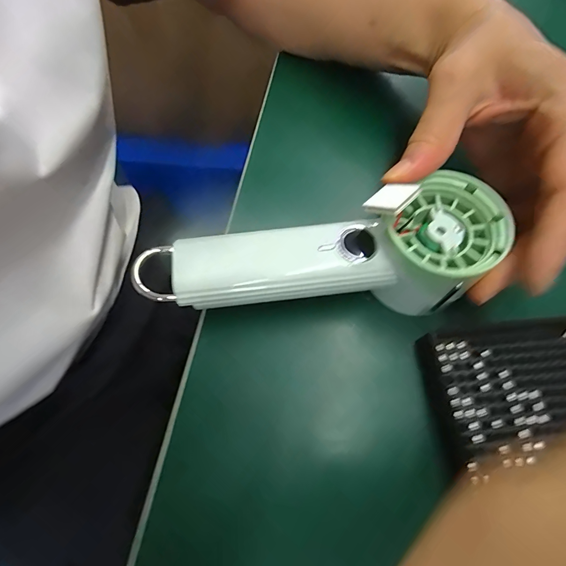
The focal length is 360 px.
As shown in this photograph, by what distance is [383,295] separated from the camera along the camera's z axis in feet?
0.714

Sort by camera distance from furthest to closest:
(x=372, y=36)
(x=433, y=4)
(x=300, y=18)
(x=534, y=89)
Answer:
(x=300, y=18) → (x=372, y=36) → (x=433, y=4) → (x=534, y=89)

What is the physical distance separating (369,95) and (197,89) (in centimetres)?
60.6

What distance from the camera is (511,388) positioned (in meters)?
0.190

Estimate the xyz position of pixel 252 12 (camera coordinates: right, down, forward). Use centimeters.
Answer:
(-2.7, -23.8, 31.7)

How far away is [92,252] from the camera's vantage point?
0.295 meters

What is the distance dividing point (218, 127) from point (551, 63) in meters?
0.755

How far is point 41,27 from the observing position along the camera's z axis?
21.1cm

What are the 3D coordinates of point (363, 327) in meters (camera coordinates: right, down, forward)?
(0.052, 0.029, 0.233)

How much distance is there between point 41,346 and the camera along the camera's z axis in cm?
26.2

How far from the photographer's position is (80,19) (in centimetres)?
22.7

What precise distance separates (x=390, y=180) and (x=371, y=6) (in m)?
0.160

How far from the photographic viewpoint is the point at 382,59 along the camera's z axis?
26.5 cm

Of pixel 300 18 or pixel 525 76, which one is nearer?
pixel 525 76

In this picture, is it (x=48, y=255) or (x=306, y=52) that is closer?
(x=48, y=255)

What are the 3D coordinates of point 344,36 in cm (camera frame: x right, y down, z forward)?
(4.7, -18.8, 27.4)

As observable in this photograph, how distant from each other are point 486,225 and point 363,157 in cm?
15.5

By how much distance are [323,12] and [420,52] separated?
0.093 meters

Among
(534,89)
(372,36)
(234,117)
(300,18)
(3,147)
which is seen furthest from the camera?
(234,117)

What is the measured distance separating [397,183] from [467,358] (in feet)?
0.337

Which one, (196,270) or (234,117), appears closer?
(196,270)

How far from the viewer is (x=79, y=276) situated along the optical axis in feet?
0.933

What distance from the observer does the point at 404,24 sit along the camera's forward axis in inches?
9.52
